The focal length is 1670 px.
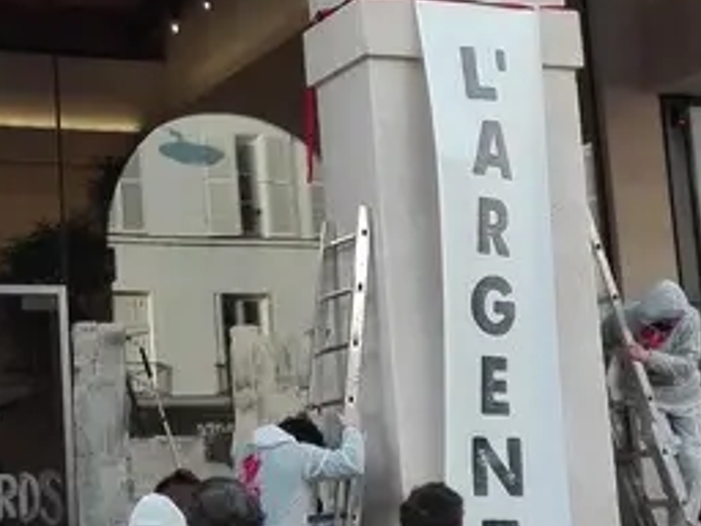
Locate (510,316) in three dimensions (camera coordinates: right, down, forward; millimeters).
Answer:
(812, 271, 8511)

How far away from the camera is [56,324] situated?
11.3 m

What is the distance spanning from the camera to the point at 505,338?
8.47 metres

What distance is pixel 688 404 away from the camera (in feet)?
32.2

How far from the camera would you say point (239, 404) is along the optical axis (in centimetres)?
1179

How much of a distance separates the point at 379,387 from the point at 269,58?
468 centimetres

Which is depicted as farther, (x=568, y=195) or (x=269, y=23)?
(x=269, y=23)

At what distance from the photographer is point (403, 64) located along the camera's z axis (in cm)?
871

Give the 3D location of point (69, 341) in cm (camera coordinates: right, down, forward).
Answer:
(-192, 53, 1134)

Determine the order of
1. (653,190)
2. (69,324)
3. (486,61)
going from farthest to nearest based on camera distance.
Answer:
(653,190)
(69,324)
(486,61)

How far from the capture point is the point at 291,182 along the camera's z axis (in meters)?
12.4

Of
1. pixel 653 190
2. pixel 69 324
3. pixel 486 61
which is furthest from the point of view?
pixel 653 190

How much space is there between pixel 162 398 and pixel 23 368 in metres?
1.00

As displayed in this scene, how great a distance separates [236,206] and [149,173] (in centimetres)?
71

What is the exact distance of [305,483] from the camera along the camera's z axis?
7.95 metres

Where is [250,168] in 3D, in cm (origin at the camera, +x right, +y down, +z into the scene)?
(-74, -70, 1227)

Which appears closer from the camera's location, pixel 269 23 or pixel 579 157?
pixel 579 157

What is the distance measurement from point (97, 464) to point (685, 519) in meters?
4.09

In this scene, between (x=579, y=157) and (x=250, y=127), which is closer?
(x=579, y=157)

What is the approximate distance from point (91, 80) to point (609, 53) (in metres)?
4.39

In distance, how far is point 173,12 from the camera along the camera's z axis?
1224 cm

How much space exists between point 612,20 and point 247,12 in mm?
3182

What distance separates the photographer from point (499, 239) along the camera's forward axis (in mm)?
8572
